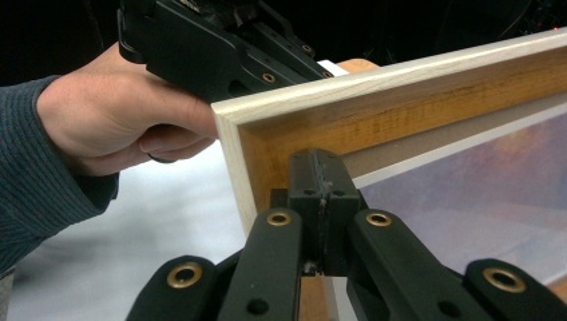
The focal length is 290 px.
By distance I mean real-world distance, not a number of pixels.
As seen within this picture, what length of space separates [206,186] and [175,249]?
0.082 meters

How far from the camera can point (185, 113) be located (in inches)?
5.30

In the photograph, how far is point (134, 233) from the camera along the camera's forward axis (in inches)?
11.32

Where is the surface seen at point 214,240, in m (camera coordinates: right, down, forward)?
(-0.065, 0.076, 0.278)

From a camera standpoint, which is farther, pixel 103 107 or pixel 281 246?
pixel 103 107

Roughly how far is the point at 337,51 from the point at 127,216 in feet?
4.306

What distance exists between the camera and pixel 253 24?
0.141 metres

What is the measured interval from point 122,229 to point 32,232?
0.128 meters

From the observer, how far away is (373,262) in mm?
62

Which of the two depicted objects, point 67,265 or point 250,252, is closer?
point 250,252

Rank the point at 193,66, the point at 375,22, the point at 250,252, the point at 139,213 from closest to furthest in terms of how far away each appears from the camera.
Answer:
the point at 250,252 < the point at 193,66 < the point at 139,213 < the point at 375,22

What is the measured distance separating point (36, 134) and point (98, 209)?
58 mm

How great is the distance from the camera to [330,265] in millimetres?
82

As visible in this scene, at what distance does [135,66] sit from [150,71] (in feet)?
0.076

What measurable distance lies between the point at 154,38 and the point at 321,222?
0.320 ft

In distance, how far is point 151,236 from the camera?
0.934 ft

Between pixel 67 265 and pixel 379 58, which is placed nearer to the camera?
pixel 67 265

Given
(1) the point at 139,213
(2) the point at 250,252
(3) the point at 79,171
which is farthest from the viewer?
(1) the point at 139,213

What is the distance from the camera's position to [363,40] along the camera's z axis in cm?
145.2

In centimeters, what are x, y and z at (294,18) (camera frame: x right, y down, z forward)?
(5.1, -57.7, 116.5)

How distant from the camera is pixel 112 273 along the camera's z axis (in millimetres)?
257

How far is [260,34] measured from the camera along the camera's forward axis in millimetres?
140

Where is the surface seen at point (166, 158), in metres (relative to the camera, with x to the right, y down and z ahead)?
(-0.073, -0.002, 0.183)
